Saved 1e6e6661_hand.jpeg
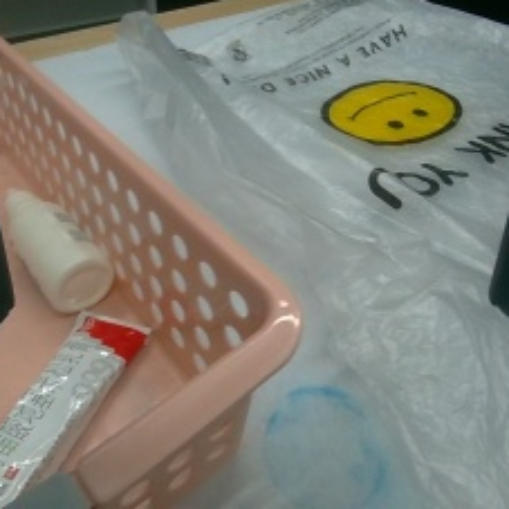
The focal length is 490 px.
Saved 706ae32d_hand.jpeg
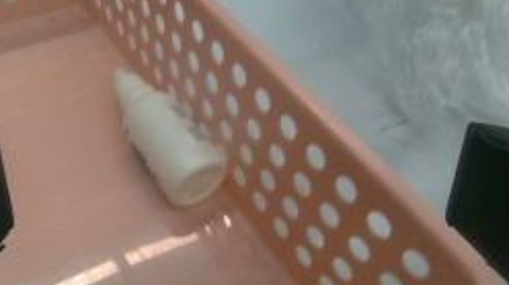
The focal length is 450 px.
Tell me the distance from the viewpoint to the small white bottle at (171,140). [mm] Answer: ~198 millimeters
